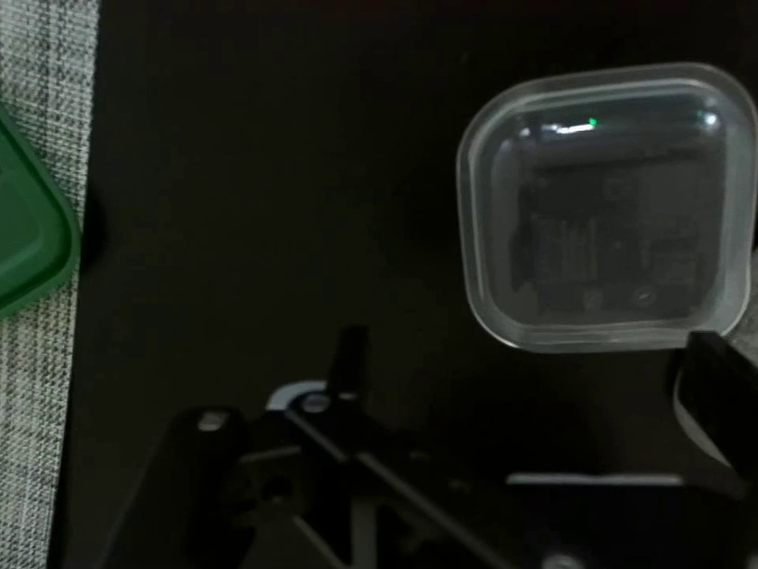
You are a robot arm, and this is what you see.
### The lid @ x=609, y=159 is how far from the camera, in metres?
0.186 m.

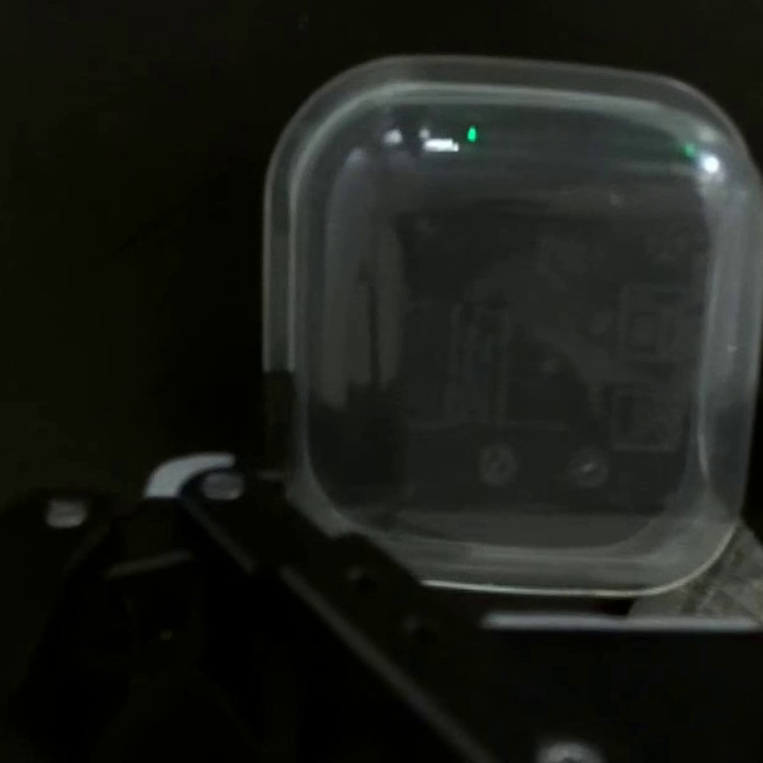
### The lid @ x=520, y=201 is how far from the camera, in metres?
0.148 m.

